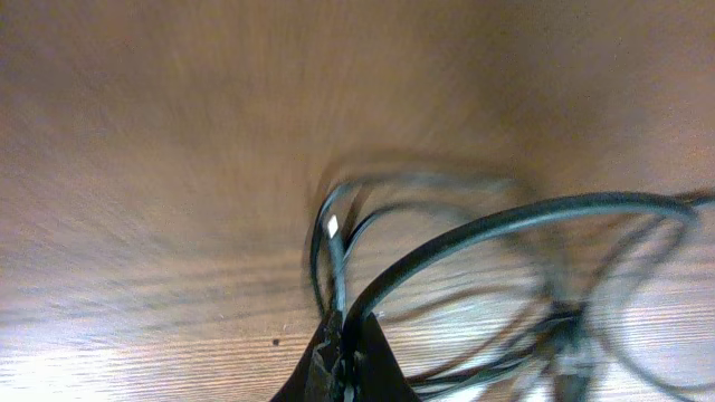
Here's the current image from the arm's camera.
### In this picture, how far from the camera is point (417, 188)? Roughly is fine.
Approx. 16 centimeters.

### Looking at this photo, is point (553, 97) or point (56, 132) farther from where the picture was taken?
Point (553, 97).

### is point (51, 99) more distant from the lens than point (668, 212)
No.

